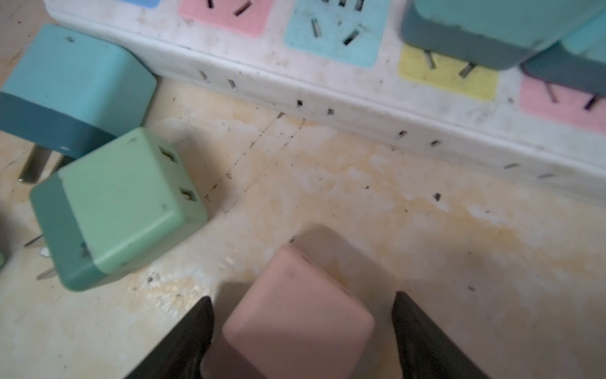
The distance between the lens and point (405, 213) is 10.7 centimeters.
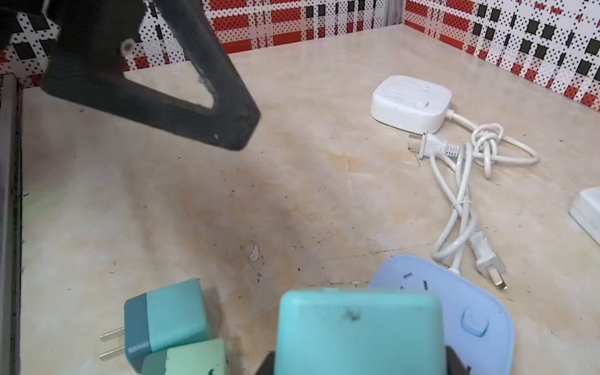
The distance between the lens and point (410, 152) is 39.6 centimeters.
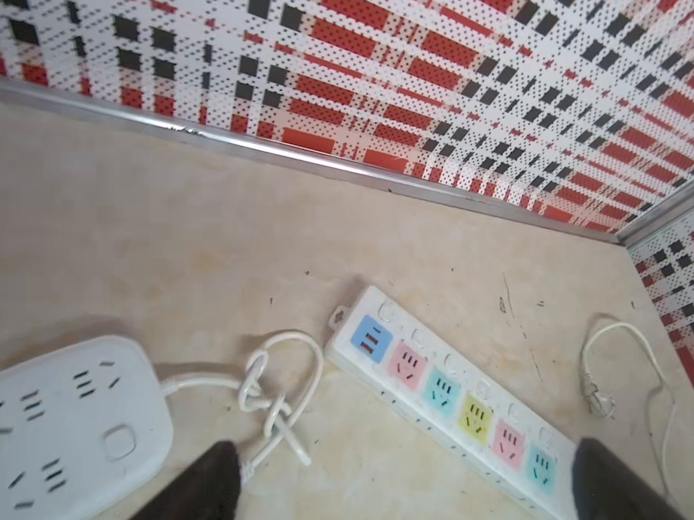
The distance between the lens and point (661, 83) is 44.1 centimeters.
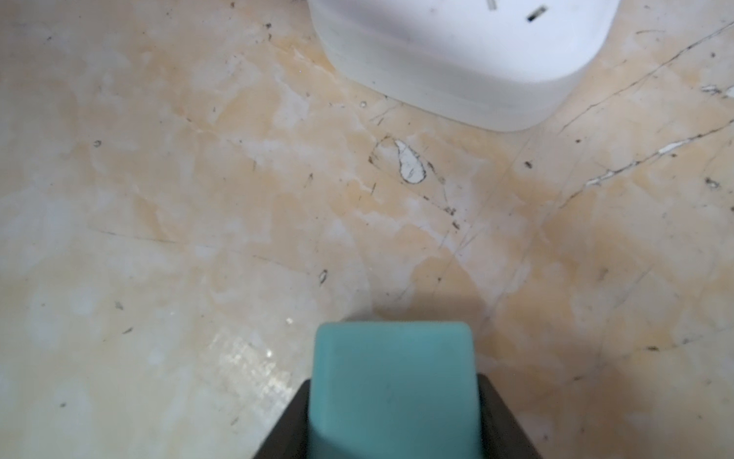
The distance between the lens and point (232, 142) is 12.8 centimeters.
